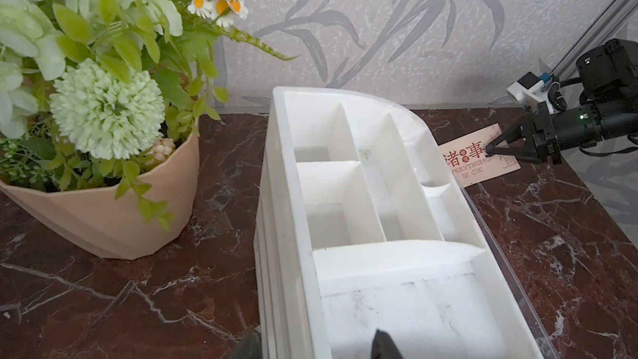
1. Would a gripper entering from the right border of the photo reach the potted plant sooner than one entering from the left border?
no
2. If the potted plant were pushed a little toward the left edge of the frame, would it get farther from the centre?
yes
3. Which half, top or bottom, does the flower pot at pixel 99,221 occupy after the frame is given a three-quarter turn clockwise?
bottom
